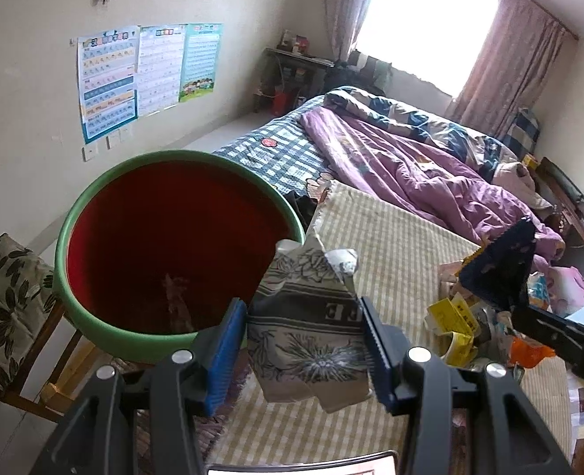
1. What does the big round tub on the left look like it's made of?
It seems to be made of plastic.
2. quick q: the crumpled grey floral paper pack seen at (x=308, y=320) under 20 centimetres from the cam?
Yes.
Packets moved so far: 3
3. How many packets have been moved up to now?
3 packets
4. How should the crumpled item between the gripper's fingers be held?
Gently, without squashing it further.
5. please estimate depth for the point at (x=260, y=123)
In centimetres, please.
248 centimetres.
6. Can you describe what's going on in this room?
A gripper is holding a crumpled, shiny packet in front of a large round container, while another dark gripper arm reaches in from the right over a pile of colourful packets. Behind them are rumpled purple and patterned fabrics beneath a bright curtained window. Printed sheets hang on the wall to the left.
